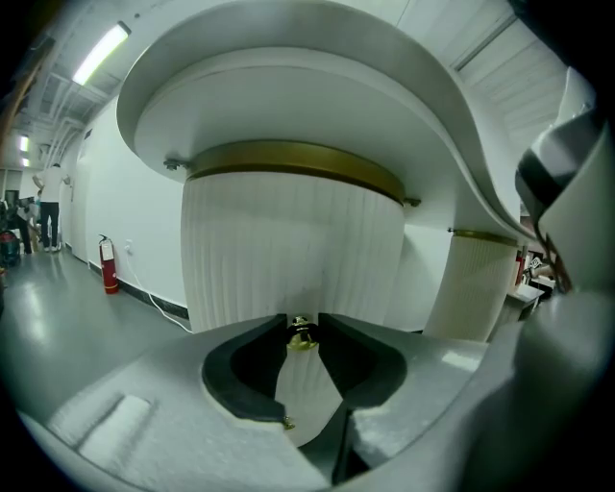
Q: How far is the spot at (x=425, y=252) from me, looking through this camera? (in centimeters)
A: 67.8 cm.
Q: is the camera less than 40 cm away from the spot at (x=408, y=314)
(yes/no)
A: No.
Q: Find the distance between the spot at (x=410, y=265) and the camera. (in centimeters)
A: 69.1 cm.
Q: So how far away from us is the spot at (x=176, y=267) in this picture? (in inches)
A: 27.1 in.
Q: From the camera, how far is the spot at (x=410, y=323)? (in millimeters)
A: 757 mm.
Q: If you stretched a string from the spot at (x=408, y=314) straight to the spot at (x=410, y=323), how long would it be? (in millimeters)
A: 86 mm.
